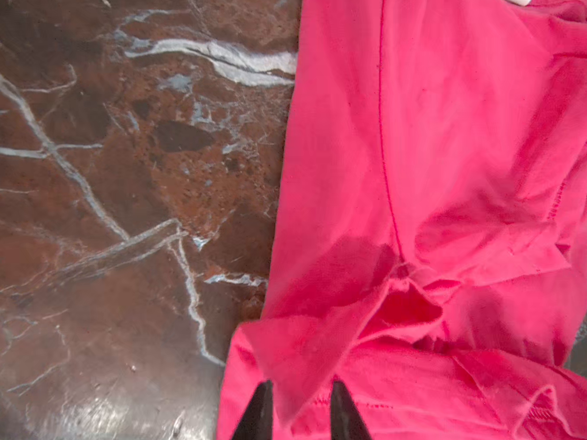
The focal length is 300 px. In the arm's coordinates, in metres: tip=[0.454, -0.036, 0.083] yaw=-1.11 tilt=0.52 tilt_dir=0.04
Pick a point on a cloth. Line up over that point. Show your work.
Cloth: pixel (468, 107)
Going straight down, the gripper lands at: (267, 328)
Offset right in the image ~ 0.127 m
Offset up in the image ~ 0.123 m
Image right, in the arm's axes = (cos(yaw), sin(yaw)) = (cos(-1.11), sin(-1.11)) = (0.445, -0.896)
Image up, in the arm's axes = (-sin(yaw), cos(yaw)) = (0.896, 0.445)
Move = offset right * image right + offset up * image up = 0.127 * (0.445, -0.896) + 0.123 * (0.896, 0.445) = (0.167, -0.059) m
Goal = tip + move = (0.454, -0.036) + (0.167, -0.059) = (0.621, -0.095) m
Distance to move = sqrt(0.167**2 + (-0.059)**2) = 0.177 m
Lined up to begin with (within 0.02 m)? 0.177 >= 0.02, so no
